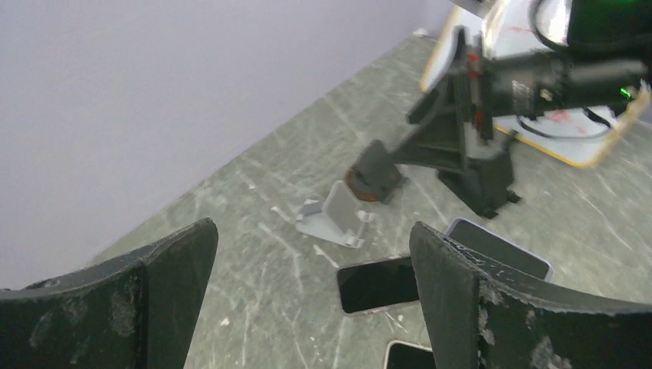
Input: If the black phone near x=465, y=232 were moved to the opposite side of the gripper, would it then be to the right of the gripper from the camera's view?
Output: no
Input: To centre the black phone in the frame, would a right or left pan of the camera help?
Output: right
